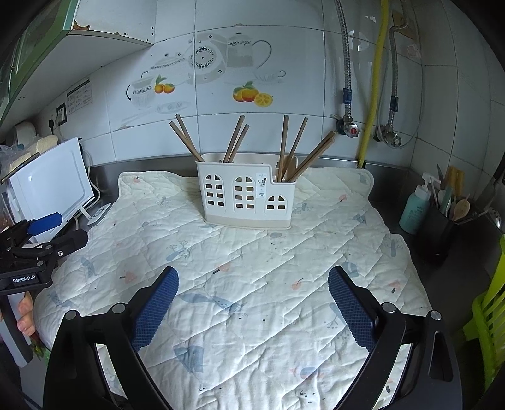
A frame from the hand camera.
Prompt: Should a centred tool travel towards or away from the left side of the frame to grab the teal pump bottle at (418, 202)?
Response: away from

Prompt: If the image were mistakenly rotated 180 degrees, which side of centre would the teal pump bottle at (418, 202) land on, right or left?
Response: left

